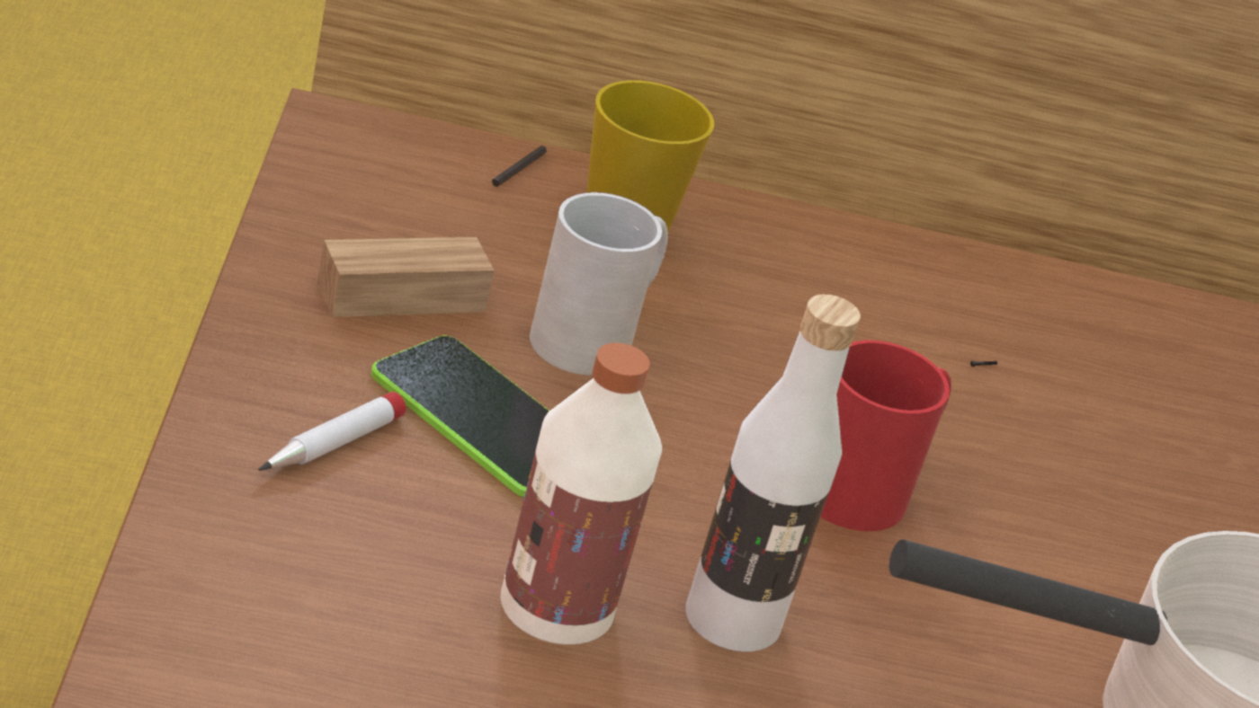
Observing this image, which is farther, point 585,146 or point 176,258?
point 176,258

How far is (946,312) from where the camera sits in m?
1.753

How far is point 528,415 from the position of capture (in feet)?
4.982

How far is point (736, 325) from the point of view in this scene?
167.5 cm

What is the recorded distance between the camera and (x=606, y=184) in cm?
168.5

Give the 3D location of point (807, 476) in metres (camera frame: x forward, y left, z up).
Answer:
(1.313, -0.101, -0.069)

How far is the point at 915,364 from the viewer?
1.515 meters

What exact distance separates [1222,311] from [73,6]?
81.40 inches

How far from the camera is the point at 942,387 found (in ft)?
4.903

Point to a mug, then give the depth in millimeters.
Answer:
(883, 432), 1463 millimeters

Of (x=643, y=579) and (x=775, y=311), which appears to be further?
(x=775, y=311)

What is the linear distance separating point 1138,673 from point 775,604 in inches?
8.57

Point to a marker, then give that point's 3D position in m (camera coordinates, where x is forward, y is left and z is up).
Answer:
(339, 431), at (1.450, 0.181, -0.049)

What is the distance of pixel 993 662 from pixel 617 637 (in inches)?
9.43

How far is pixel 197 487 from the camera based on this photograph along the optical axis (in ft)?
4.597

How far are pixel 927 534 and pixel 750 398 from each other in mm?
164

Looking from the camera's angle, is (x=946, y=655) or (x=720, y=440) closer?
(x=946, y=655)

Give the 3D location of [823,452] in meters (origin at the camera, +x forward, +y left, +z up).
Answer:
(1.312, -0.110, -0.056)

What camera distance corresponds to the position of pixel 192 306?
112.54 inches
